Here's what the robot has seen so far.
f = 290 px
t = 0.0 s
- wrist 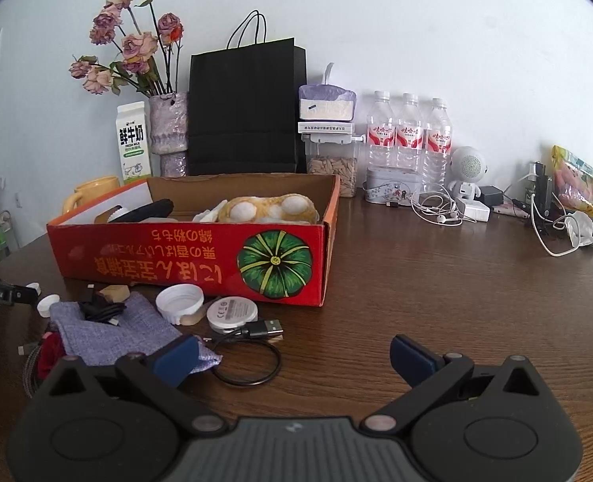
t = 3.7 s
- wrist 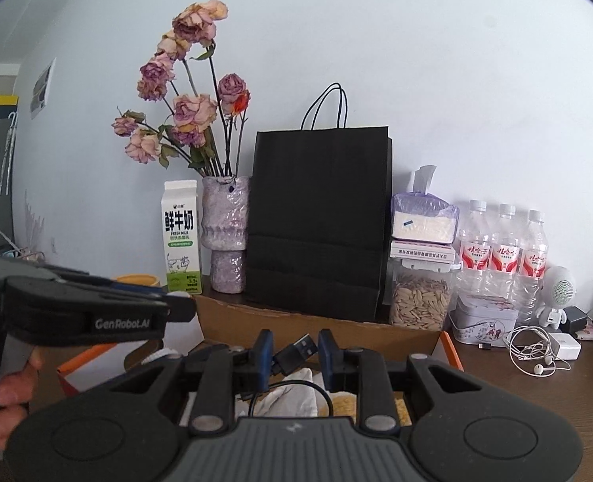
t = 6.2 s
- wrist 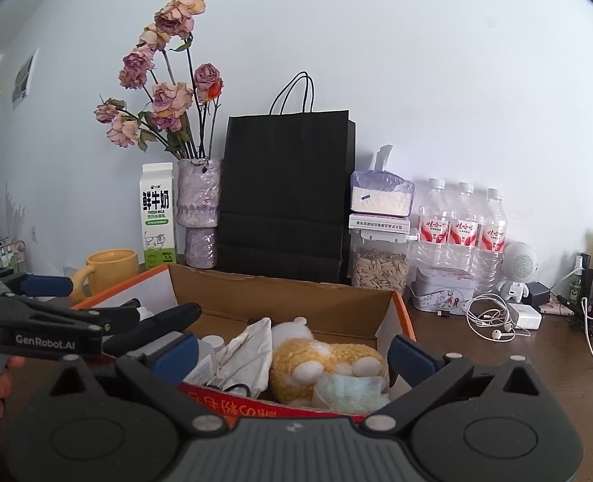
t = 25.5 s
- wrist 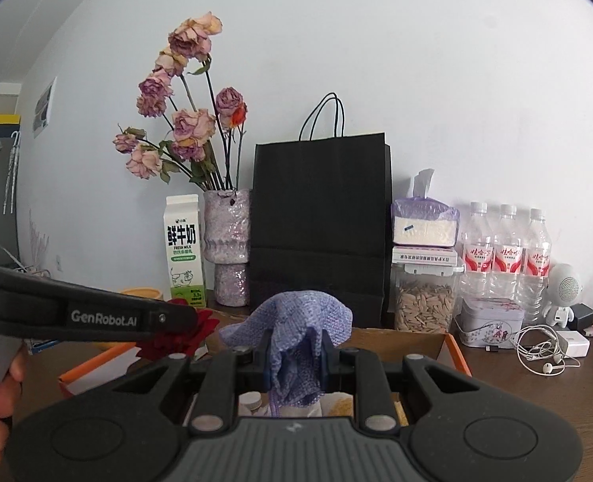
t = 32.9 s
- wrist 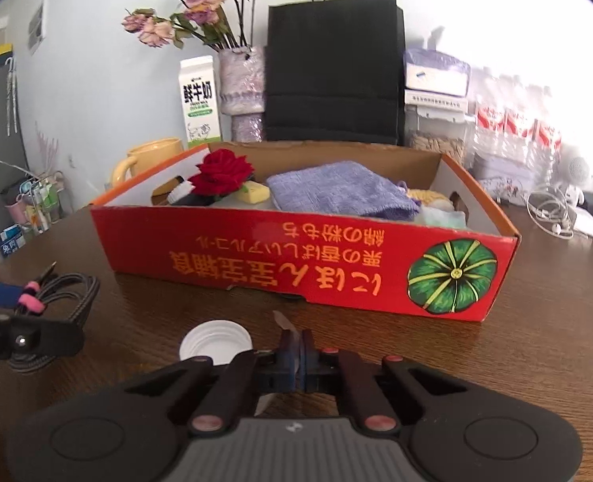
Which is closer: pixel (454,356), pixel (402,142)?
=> pixel (454,356)
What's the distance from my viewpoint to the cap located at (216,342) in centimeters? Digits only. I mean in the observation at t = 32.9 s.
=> 16.2
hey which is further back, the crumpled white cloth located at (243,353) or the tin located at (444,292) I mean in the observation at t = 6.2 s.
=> tin
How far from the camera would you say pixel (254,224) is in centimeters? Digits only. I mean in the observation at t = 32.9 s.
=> 18.0
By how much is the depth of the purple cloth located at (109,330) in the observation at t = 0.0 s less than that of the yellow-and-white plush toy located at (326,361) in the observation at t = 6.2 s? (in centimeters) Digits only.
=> 5.8
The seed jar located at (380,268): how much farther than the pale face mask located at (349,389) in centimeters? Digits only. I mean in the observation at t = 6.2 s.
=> 31.0
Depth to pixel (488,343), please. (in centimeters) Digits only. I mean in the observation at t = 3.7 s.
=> 37.5
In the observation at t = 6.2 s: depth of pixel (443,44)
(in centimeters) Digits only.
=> 48.0
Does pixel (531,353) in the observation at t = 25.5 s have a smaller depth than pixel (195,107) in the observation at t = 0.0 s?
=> Yes
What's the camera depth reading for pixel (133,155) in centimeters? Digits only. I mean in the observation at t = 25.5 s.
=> 51.1
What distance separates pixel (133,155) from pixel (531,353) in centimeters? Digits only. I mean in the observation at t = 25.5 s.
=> 78.4
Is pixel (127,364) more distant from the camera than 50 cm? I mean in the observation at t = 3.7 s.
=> No
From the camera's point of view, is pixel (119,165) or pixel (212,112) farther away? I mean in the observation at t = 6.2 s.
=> pixel (119,165)
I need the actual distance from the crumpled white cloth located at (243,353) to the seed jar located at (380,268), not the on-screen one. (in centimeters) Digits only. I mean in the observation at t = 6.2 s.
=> 31.2
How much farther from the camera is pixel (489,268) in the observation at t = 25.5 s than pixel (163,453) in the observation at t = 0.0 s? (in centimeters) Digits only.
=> 40.3
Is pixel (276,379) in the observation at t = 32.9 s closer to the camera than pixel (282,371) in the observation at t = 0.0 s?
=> Yes
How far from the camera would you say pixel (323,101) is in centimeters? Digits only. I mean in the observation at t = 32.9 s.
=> 49.1
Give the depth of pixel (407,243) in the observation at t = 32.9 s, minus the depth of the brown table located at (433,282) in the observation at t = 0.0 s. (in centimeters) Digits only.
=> -12.1
